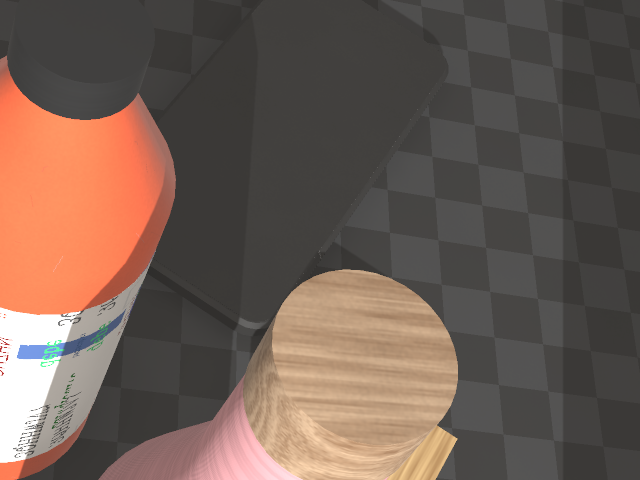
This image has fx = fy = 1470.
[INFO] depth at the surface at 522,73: 60 cm.
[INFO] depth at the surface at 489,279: 54 cm.
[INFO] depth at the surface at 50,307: 35 cm.
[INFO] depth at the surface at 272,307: 49 cm.
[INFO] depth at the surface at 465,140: 57 cm.
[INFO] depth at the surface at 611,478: 51 cm.
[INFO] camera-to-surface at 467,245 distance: 54 cm.
